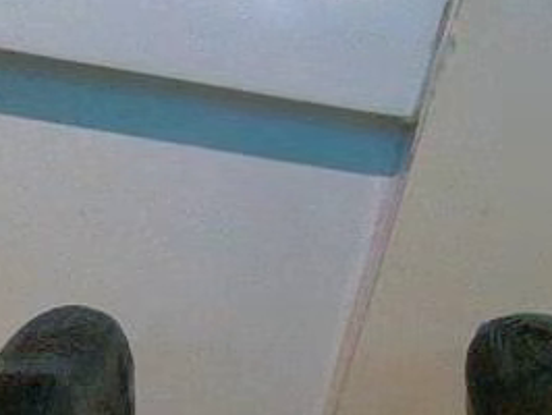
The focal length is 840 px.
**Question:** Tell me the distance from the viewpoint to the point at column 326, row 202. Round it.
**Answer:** 10 inches

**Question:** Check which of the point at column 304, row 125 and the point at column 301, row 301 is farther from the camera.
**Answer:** the point at column 301, row 301

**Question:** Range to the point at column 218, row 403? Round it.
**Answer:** 14 inches

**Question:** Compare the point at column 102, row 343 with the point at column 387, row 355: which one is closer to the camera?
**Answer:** the point at column 102, row 343

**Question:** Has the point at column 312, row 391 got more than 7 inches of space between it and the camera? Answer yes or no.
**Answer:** yes

